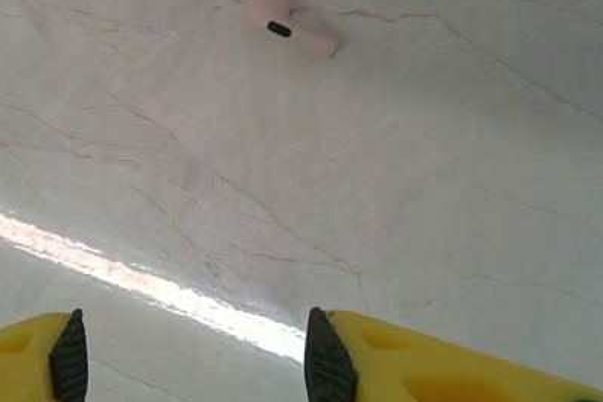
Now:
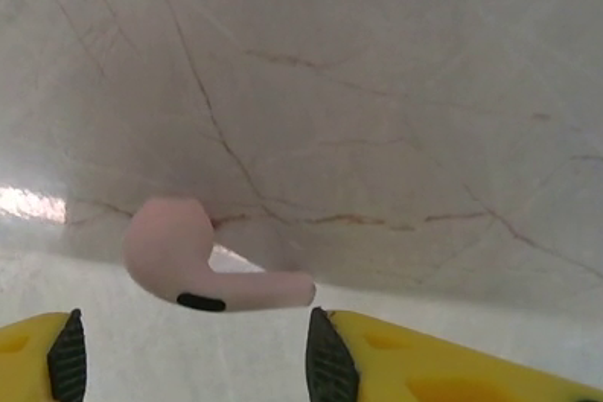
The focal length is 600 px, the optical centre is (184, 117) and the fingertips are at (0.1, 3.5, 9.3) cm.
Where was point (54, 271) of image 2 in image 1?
[196, 35]
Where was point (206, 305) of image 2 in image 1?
[281, 31]
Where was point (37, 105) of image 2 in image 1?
out of view
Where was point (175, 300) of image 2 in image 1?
[266, 27]
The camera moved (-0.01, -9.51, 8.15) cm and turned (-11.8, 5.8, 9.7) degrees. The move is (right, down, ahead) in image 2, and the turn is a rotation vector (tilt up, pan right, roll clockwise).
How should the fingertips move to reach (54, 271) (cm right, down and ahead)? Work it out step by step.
Same point in image 1: (196, 35)
Lens distortion: small
With the camera's turn undone = (196, 35) rotated by (11.8, -5.8, -9.7) degrees = (109, -92)
Shift in y = -92 - 271 = -363 px
Pixels from centre = -92 - 117 = -209 px
Depth = (focal length * move down - pixels from centre * move ahead) / shift = (600 * (-9.51) - (-209) * 8.15) / (-363) = (-5706 - (-1703.35)) / (-363) = -4002.65 / (-363) = 11.0 cm
Right of the camera = (x - centre x) * depth / focal length = (54 - 184) * 11.0 / 600 = -2.4 cm
Down from the camera = (y - centre y) * depth / focal length = (271 - 117) * 11.0 / 600 = 2.8 cm
Offset = (right, down, depth) - fingertips = (-2.4, 2.8, 11.0) - (0.1, 3.5, 9.3) = (-2.5, -0.7, 1.7) cm
Between the fingers? no
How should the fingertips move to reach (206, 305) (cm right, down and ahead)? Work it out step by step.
Same point in image 1: (281, 31)
Lens distortion: small
With the camera's turn undone = (281, 31) rotated by (11.8, -5.8, -9.7) degrees = (196, -110)
Shift in y = -110 - 305 = -415 px
Pixels from centre = -110 - 117 = -227 px
Depth = (focal length * move down - pixels from centre * move ahead) / shift = (600 * (-9.51) - (-227) * 8.15) / (-415) = (-5706 - (-1850.05)) / (-415) = -3855.95 / (-415) = 9.3 cm
Right of the camera = (x - centre x) * depth / focal length = (206 - 184) * 9.3 / 600 = 0.3 cm
Down from the camera = (y - centre y) * depth / focal length = (305 - 117) * 9.3 / 600 = 2.9 cm
Offset = (right, down, depth) - fingertips = (0.3, 2.9, 9.3) - (0.1, 3.5, 9.3) = (0.2, -0.6, 0.0) cm
Between the fingers? yes
